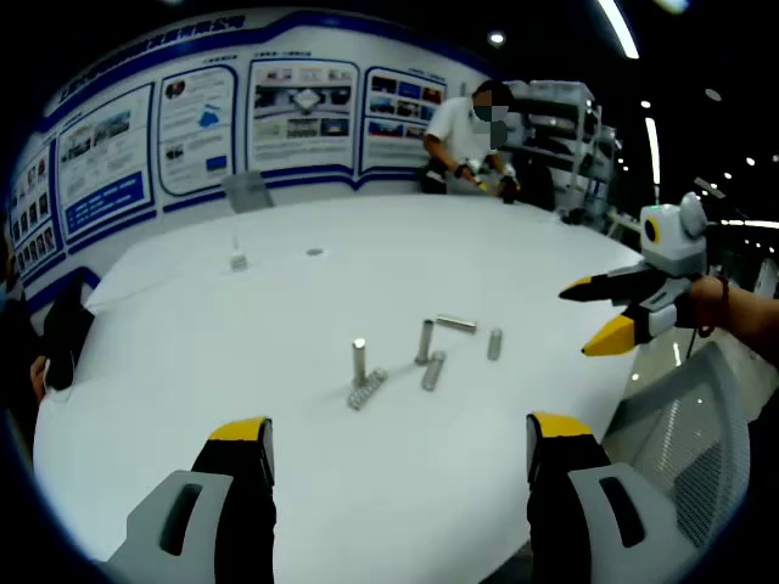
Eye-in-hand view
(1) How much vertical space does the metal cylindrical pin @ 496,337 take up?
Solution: 0.6 in
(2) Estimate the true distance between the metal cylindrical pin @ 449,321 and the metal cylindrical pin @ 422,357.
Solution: 3.5 in
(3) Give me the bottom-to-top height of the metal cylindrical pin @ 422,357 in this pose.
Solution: 2.2 in
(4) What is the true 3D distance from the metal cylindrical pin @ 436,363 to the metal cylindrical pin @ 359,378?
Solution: 3.6 in
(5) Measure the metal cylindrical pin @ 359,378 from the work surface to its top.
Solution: 2.3 in
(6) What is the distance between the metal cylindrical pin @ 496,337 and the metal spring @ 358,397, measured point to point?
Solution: 7.6 in
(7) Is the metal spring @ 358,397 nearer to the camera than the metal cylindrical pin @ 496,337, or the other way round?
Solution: the metal spring
